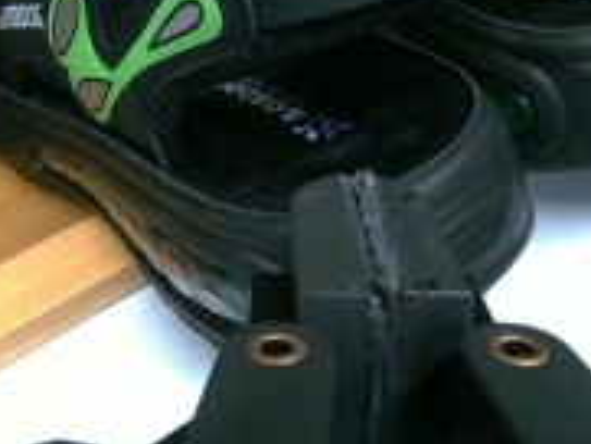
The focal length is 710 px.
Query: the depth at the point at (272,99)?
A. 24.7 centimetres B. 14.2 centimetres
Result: B. 14.2 centimetres
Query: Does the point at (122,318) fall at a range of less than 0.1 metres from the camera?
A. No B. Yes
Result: A. No
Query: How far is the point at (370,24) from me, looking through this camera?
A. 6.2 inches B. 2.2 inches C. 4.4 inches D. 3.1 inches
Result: C. 4.4 inches
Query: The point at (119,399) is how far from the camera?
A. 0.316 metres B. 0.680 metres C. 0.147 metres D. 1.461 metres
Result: C. 0.147 metres
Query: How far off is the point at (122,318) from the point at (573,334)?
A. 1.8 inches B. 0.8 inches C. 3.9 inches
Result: C. 3.9 inches
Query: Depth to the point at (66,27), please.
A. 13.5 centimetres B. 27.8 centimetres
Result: A. 13.5 centimetres
